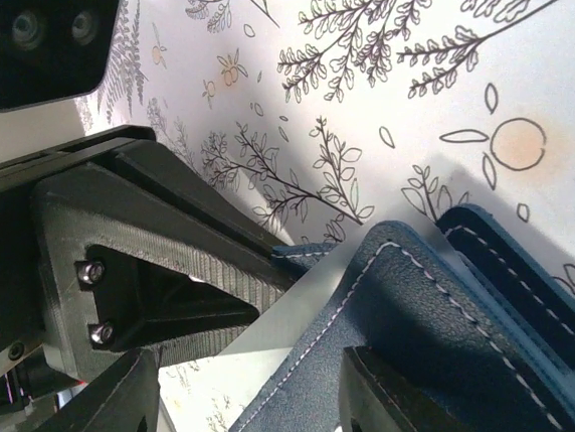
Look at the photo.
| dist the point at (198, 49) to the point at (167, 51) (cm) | 2.9 |
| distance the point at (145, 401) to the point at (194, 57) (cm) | 12.4 |
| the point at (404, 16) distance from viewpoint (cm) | 9.0 |
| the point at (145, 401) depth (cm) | 8.4 |
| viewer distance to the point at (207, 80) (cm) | 15.7 |
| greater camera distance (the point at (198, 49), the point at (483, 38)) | point at (198, 49) |
